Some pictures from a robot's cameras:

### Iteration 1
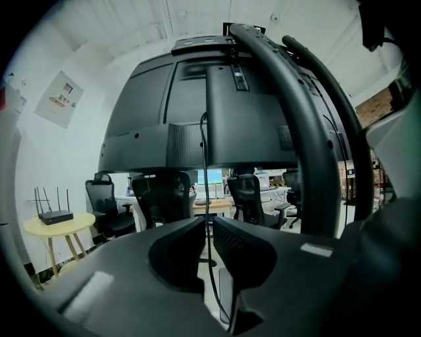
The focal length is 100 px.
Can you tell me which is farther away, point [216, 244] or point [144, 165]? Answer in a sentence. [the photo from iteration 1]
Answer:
Measured from the camera, the farther of point [216, 244] and point [144, 165] is point [144, 165].
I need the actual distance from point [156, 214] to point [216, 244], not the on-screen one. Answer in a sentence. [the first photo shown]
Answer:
Between point [156, 214] and point [216, 244], the distance is 69.8 cm.

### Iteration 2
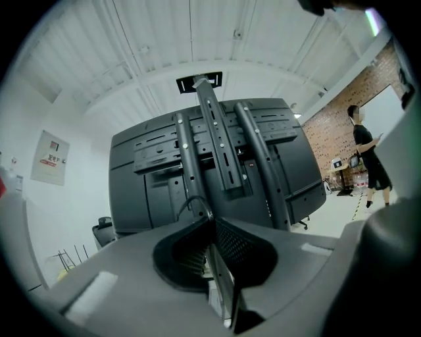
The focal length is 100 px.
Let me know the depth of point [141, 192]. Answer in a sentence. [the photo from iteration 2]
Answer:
Point [141, 192] has a depth from the camera of 37.0 cm.
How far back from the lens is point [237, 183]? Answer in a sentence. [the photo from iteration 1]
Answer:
The image puts point [237, 183] at a depth of 94.3 cm.
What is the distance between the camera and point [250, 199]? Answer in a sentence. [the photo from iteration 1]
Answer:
Seen from the camera, point [250, 199] lies at a depth of 79.2 cm.
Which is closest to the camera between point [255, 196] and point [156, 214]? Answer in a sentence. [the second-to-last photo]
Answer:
Between point [255, 196] and point [156, 214], the one closer to the camera is point [156, 214].
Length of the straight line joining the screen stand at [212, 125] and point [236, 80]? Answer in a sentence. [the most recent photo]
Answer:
The real-world distance between the screen stand at [212, 125] and point [236, 80] is approximately 176.9 cm.
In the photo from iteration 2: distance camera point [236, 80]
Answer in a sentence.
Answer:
The camera depth at point [236, 80] is 134.2 cm.
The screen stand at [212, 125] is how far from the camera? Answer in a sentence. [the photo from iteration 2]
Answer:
The screen stand at [212, 125] sits 33.1 cm from the camera.
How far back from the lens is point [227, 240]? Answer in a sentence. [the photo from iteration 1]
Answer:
The image puts point [227, 240] at a depth of 7.7 cm.
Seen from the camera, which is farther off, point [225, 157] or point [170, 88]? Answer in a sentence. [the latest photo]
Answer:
Checking point [225, 157] against point [170, 88], the farther from the camera turns out to be point [170, 88].
